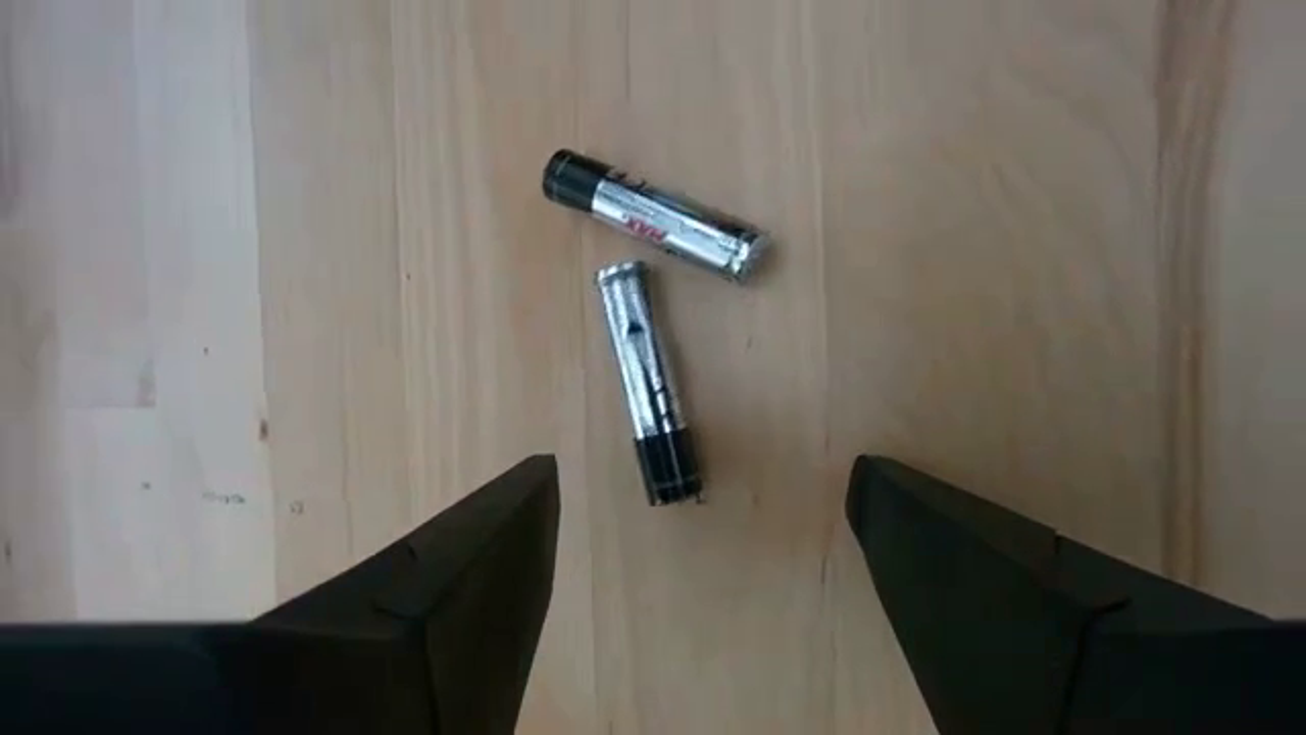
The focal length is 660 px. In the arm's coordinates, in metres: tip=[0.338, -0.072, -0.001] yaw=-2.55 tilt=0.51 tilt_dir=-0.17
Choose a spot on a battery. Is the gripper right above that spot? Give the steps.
Battery: at (664, 217)
Going straight down, the gripper lands at: (736, 480)
Error right in the image ≈ -0.010 m
Error up in the image ≈ 0.046 m
Image right, in the arm's axes = (cos(yaw), sin(yaw)) = (cos(-2.55), sin(-2.55)) = (-0.830, -0.558)
Image up, in the arm's axes = (-sin(yaw), cos(yaw)) = (0.558, -0.830)
Move = error right × image right + error up × image up = -0.010 × (-0.830, -0.558) + 0.046 × (0.558, -0.830) = (0.034, -0.033) m
New position = tip + move = (0.338, -0.072) + (0.034, -0.033) = (0.372, -0.105) m
Length of the move = √(0.034² + (-0.033)²) = 0.047 m
Lined up (within 0.02 m)? 0.047 ≥ 0.02, so no
